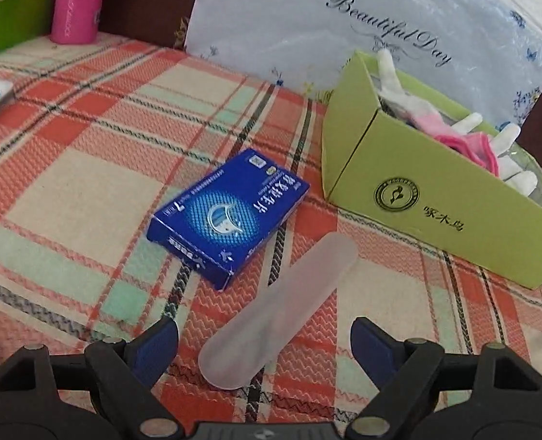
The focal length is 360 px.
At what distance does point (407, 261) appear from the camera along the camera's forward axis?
265mm

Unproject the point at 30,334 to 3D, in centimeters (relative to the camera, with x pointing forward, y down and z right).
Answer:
(13.0, 5.0, -10.9)

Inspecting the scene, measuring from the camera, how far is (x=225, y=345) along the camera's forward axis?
166mm

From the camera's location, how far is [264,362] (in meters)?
0.166

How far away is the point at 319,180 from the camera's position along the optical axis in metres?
0.298

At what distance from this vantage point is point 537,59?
356mm

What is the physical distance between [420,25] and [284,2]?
0.554 feet

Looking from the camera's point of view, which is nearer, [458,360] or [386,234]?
[458,360]

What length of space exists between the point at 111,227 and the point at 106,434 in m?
0.155

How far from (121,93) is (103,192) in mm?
133

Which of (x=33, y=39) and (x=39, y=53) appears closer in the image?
(x=39, y=53)

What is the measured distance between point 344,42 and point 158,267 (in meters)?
0.361

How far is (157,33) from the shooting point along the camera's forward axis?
1.371 feet

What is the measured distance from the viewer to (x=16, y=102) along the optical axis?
0.768ft

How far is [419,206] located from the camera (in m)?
0.268

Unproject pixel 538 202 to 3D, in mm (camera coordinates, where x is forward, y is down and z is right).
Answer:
(348, -25, 325)

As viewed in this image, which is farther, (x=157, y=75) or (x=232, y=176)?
(x=157, y=75)

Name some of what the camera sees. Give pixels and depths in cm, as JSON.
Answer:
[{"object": "table", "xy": [42, 199], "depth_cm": 18.3}, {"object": "frosted translucent plastic case", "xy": [276, 320], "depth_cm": 18.8}, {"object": "round dark logo", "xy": [396, 195], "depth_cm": 26.3}]
